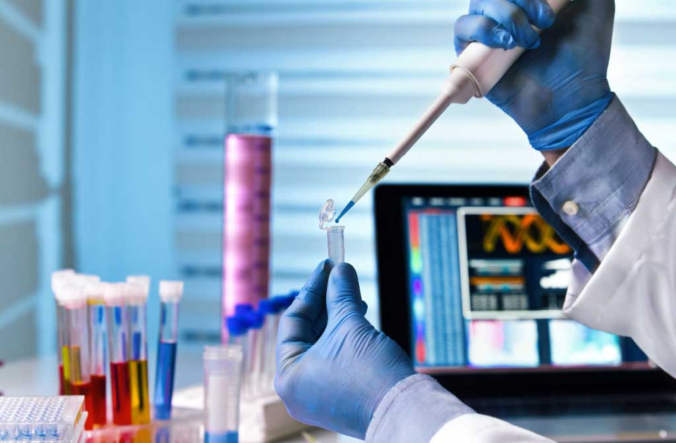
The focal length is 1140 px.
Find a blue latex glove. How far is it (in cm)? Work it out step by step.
Location: (335, 355)
Edge pixels: (321, 263), (346, 434)
Size in the image = sqrt((346 - 321)^2 + (434 - 263)^2) = 173 px
Real size ≈ 11.3 cm
Depth = focal length * real size / size in the image = 1140 * 11.3 / 173 = 74.5 cm
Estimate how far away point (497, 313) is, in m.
1.13
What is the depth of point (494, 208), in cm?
116.4
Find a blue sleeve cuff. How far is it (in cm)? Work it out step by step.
Location: (595, 181)
Edge pixels: (562, 236), (632, 119)
Size in the image = sqrt((632 - 562)^2 + (236 - 119)^2) = 136 px
Real size ≈ 10.5 cm
Depth = focal length * real size / size in the image = 1140 * 10.5 / 136 = 88.0 cm
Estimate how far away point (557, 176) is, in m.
0.88
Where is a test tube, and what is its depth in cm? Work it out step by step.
Location: (138, 348)
Edge pixels: (136, 276), (140, 424)
Size in the image = sqrt((140 - 136)^2 + (424 - 276)^2) = 148 px
Real size ≈ 11.5 cm
Depth = focal length * real size / size in the image = 1140 * 11.5 / 148 = 88.6 cm
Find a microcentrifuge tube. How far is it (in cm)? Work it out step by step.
Location: (333, 233)
Edge pixels: (327, 200), (338, 262)
Size in the image = sqrt((338 - 327)^2 + (262 - 200)^2) = 63 px
Real size ≈ 4.5 cm
Depth = focal length * real size / size in the image = 1140 * 4.5 / 63 = 81.4 cm
